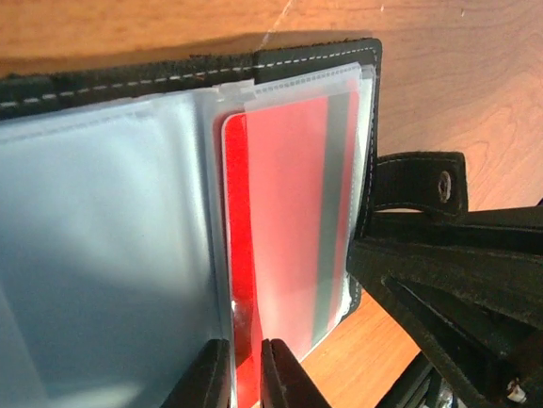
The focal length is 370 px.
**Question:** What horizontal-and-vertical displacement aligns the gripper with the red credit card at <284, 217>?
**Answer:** 10 mm to the right, 34 mm up

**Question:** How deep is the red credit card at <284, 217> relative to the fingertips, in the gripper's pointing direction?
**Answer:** about 17 mm

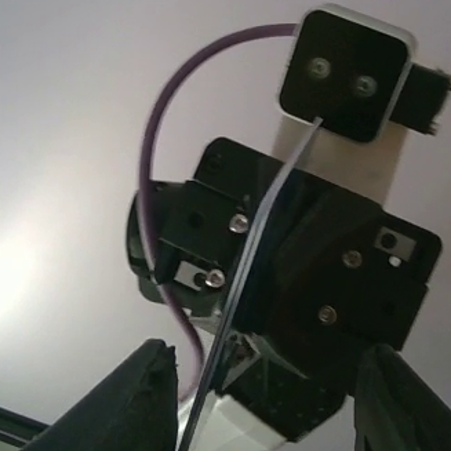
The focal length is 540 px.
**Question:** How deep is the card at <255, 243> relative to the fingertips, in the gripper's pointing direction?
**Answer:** about 51 mm

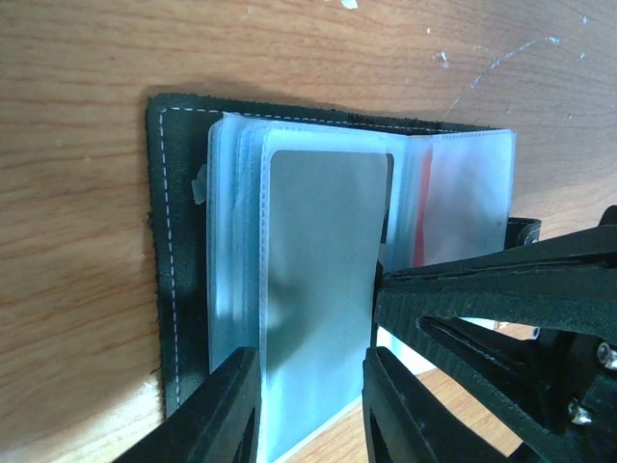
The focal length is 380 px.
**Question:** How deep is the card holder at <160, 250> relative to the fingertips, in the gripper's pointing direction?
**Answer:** about 9 mm

